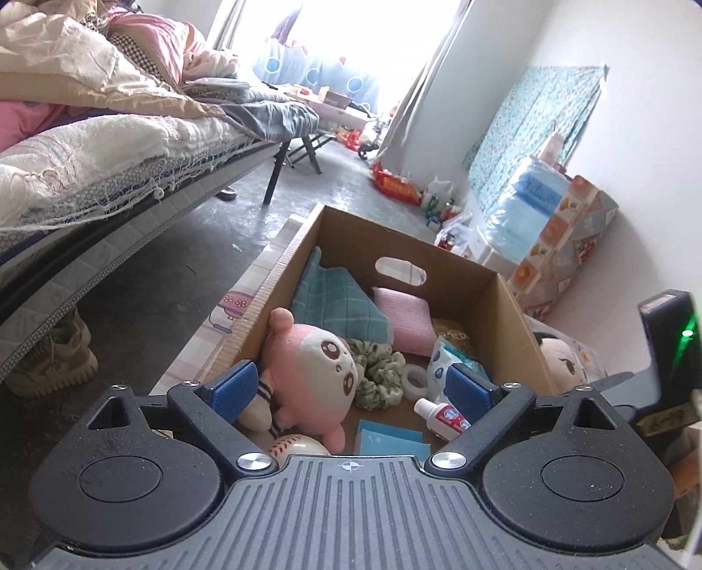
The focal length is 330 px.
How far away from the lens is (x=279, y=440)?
0.685 ft

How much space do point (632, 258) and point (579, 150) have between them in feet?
2.200

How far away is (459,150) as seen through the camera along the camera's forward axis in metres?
2.398

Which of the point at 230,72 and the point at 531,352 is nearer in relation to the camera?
the point at 531,352

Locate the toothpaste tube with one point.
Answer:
(443, 417)

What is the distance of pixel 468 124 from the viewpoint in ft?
7.453

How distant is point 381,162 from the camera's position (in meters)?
2.532

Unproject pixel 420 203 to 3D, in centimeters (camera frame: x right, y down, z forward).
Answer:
(53.4, -67.8, 249.9)

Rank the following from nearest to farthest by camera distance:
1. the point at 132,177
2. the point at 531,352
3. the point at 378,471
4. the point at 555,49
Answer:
1. the point at 378,471
2. the point at 531,352
3. the point at 132,177
4. the point at 555,49

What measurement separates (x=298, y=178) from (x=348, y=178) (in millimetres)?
510

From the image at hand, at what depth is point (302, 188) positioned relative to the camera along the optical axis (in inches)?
73.06

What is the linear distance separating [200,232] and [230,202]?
1.079 ft

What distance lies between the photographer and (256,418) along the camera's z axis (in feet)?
0.696

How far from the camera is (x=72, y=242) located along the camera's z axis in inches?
13.63

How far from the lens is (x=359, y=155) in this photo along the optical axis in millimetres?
3118

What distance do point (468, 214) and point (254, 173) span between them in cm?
141.1

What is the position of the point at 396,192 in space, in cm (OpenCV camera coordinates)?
(33.2, -73.2, 238.9)

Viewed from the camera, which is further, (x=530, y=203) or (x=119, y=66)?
(x=530, y=203)

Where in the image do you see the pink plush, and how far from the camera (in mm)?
(311, 373), 242 mm
